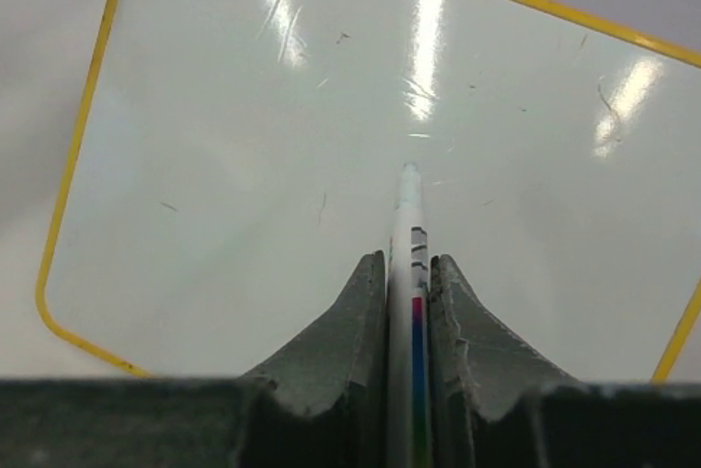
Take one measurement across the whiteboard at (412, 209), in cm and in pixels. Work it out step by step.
Physical size ≈ 34.3 cm
Endpoints: (84, 98), (697, 307)
Size in pixels = √((697 - 84)² + (307 - 98)²) = 648 px
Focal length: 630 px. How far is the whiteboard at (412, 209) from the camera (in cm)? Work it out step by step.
Distance = focal length × physical size / size in pixels = 630 × 34.3 / 648 = 33.3 cm
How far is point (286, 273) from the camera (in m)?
0.34
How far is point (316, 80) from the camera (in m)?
0.32
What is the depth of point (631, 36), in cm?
28.6
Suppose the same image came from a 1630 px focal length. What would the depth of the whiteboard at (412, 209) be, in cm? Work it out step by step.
Distance = focal length × physical size / size in pixels = 1630 × 34.3 / 648 = 86.3 cm
